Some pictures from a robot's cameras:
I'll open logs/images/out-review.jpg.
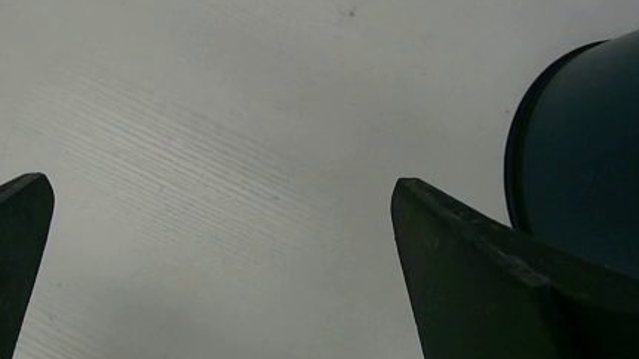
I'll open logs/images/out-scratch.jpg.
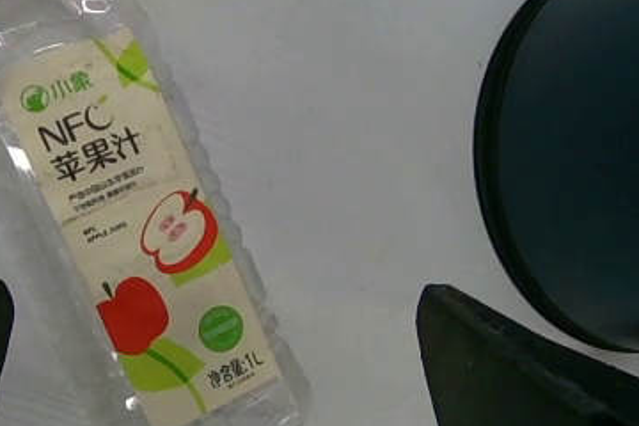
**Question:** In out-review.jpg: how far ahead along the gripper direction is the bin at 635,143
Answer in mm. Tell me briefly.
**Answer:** Around 106mm to go.

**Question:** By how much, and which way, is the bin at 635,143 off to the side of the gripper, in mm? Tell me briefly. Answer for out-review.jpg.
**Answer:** Approximately 215mm right.

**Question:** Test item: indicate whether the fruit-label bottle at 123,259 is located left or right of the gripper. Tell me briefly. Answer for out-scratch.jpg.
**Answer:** Looks like left.

